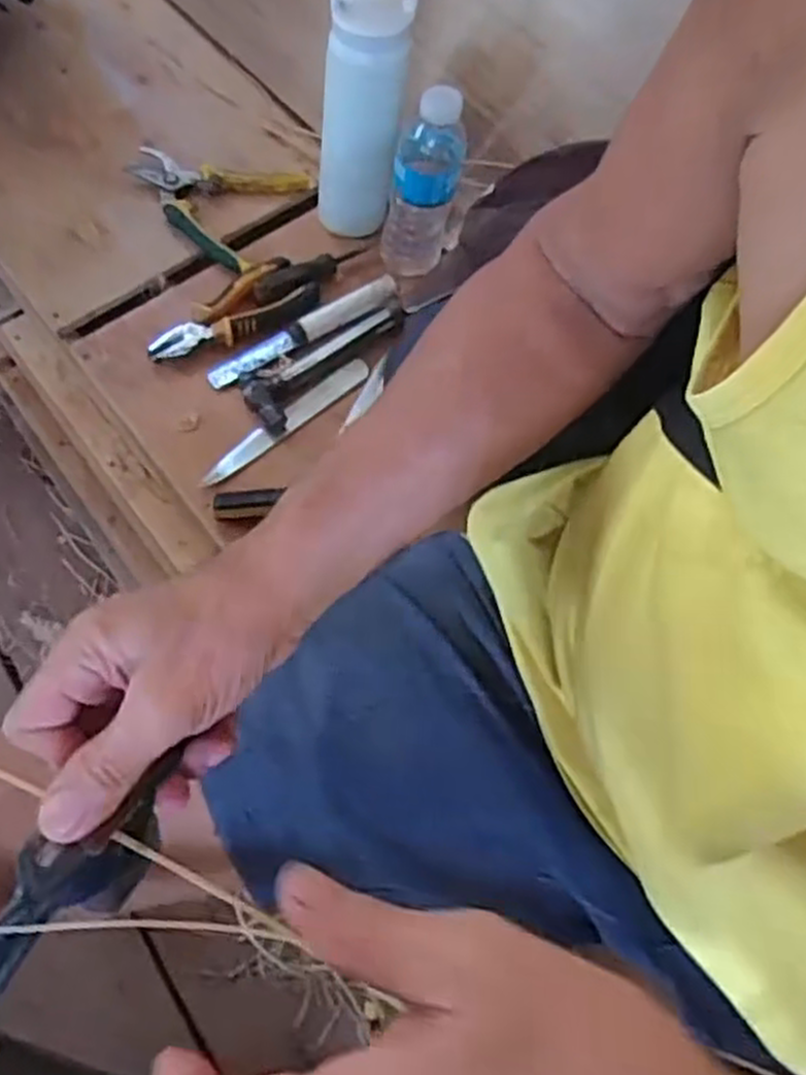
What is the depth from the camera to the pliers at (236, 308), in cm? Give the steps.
Edge pixels: (166, 364), (330, 255)
True span across the line of sight ≈ 17.0 cm
Span in the image = √((330 - 166)² + (364 - 255)²) = 197 px
Focal length ≈ 800 px
Depth = focal length × true span / span in the image = 800 × 17.0 / 197 = 69.0 cm
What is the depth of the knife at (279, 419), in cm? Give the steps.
Edge pixels: (203, 478), (365, 364)
True span across the line of sight ≈ 16.2 cm
Span in the image = √((365 - 203)² + (478 - 364)²) = 198 px
Depth = focal length × true span / span in the image = 800 × 16.2 / 198 = 65.5 cm
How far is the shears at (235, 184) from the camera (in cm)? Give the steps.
Edge pixels: (128, 167), (309, 197)
True span across the line of sight ≈ 17.6 cm
Span in the image = √((309 - 128)² + (197 - 167)²) = 183 px
Depth = focal length × true span / span in the image = 800 × 17.6 / 183 = 76.9 cm
